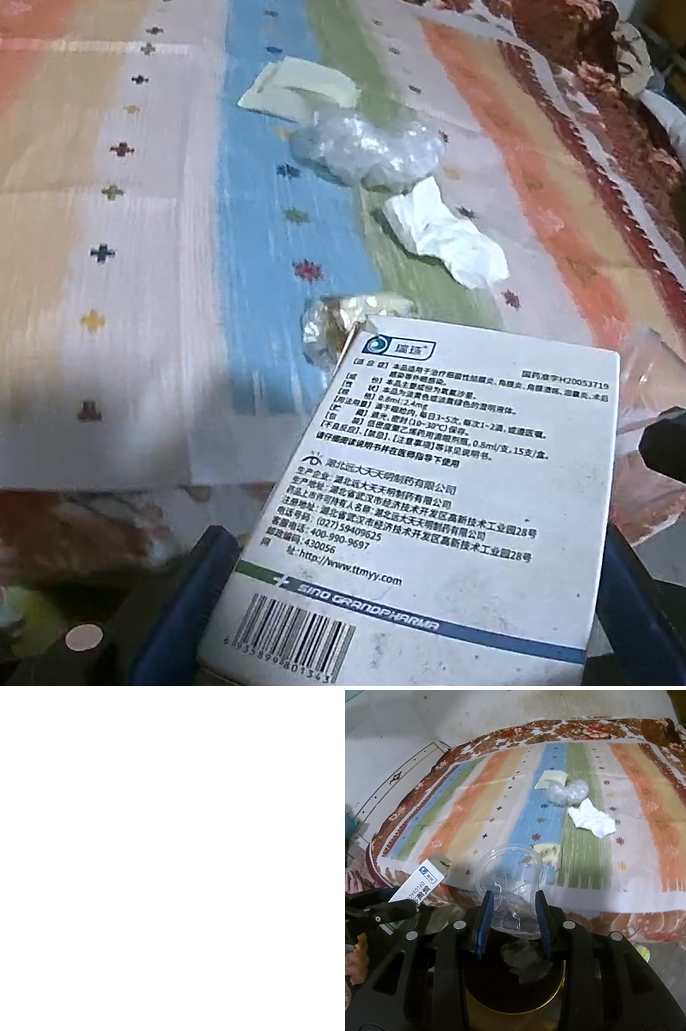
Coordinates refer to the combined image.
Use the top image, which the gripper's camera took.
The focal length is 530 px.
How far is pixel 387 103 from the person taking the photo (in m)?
0.57

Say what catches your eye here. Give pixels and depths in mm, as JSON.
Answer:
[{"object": "white medicine box", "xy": [438, 520], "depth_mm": 96}]

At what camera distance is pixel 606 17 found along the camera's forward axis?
3.471 feet

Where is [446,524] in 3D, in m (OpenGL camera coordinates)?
(0.019, -0.035, -0.095)

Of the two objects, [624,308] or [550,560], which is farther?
[624,308]

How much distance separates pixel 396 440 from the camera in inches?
4.40

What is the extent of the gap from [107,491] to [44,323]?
106mm

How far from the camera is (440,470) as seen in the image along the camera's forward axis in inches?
4.11

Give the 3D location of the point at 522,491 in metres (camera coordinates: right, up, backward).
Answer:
(0.035, -0.029, -0.098)

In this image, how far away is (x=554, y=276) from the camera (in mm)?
509

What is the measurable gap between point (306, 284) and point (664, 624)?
1.050 feet

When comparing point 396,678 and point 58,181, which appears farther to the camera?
point 58,181

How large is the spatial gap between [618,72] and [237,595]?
4.577 feet

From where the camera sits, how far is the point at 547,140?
28.37 inches

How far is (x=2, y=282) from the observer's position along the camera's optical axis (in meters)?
0.28

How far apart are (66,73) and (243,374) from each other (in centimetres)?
36.6

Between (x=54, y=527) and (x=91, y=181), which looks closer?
(x=54, y=527)

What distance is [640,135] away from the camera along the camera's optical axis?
94.1cm
